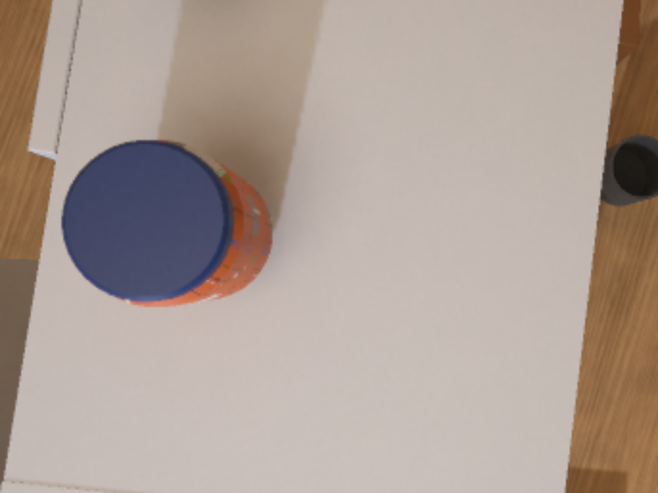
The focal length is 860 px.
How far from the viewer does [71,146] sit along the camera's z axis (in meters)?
0.47

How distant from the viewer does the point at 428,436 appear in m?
0.45

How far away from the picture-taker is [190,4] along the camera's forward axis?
46.8cm

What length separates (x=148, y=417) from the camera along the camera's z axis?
462 millimetres

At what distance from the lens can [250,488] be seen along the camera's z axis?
458mm

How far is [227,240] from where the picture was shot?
13.58 inches

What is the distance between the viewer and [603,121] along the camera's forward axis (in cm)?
45.2

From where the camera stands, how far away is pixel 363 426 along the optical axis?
17.92 inches
